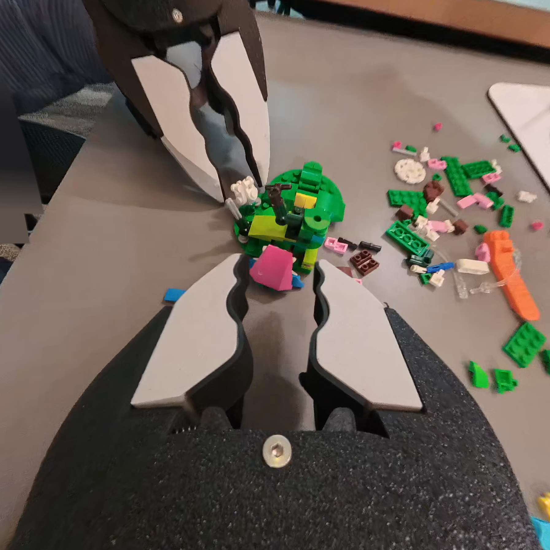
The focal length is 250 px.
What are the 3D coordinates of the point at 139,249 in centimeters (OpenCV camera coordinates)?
(-9.4, -1.8, 17.5)

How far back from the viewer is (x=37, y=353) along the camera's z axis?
142 millimetres

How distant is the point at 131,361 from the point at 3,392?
4.89 inches

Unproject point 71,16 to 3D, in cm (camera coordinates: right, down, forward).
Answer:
(-13.6, -17.3, 17.2)

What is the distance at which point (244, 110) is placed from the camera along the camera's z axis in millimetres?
174

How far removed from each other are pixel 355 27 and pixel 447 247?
359 mm

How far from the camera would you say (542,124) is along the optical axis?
28.2cm

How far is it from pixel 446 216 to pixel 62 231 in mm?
301

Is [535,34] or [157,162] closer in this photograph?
[157,162]

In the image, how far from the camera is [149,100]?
0.16 m

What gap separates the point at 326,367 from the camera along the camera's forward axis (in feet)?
0.23

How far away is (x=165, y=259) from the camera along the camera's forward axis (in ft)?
0.57

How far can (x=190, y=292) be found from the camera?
10.0cm

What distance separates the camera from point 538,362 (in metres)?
0.17

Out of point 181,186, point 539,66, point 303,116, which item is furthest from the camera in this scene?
point 539,66

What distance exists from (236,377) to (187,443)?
0.02 metres

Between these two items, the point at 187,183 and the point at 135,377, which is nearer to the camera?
the point at 135,377

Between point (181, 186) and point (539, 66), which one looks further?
point (539, 66)

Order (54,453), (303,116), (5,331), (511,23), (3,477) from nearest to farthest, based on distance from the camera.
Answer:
(54,453) → (3,477) → (5,331) → (303,116) → (511,23)

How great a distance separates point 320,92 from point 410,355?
0.30 m

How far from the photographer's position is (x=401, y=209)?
202mm

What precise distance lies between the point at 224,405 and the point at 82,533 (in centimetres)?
3.6

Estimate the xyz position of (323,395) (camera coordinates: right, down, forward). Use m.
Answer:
(0.014, 0.035, 0.071)
